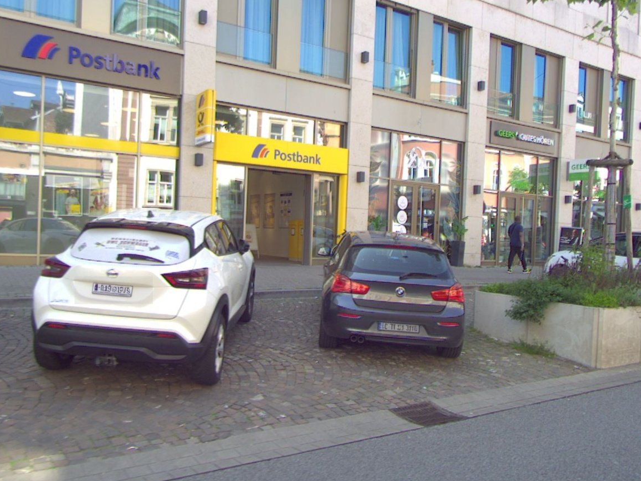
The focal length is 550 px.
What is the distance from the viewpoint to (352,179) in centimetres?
1586

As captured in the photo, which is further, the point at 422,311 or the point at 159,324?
the point at 422,311

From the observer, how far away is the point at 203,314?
16.0 ft

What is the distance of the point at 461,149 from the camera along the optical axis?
18.5 m

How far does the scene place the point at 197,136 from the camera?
12769 millimetres

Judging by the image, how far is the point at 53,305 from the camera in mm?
4612

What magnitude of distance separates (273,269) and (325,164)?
3.81 meters

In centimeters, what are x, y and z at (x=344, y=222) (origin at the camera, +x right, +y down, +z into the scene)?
(66, -50, 1578)

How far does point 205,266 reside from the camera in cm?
520

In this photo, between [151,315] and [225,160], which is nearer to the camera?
[151,315]

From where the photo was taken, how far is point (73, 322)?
15.2 feet

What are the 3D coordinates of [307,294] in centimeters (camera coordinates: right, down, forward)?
(-27, 99, 1043)

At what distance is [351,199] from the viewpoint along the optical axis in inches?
625

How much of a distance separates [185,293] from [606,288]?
17.9ft

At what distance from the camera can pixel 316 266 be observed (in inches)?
558

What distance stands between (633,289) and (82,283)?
6.80m

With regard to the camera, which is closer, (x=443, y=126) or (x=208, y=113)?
(x=208, y=113)

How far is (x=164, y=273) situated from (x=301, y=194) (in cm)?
1073

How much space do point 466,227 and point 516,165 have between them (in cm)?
4194

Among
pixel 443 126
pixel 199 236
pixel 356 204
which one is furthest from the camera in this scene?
pixel 443 126

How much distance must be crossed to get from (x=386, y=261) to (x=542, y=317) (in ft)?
8.58

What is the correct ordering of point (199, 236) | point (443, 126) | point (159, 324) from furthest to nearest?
point (443, 126)
point (199, 236)
point (159, 324)

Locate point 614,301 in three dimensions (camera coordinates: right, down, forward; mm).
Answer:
(3754, 754, 7279)
